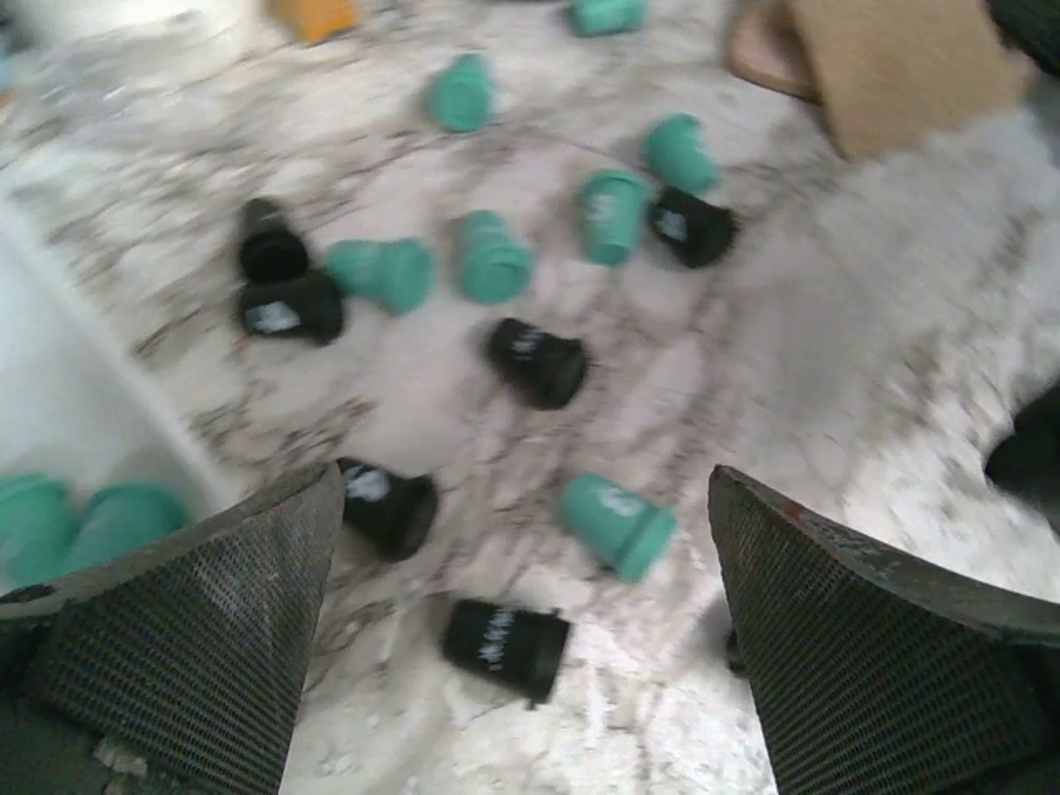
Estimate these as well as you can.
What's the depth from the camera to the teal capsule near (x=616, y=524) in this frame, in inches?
9.9
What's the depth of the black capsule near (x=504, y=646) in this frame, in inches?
8.9
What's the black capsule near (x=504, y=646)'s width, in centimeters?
2.6
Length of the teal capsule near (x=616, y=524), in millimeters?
44
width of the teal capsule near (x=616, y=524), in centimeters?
3.0
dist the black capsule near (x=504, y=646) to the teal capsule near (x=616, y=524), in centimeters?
6.3
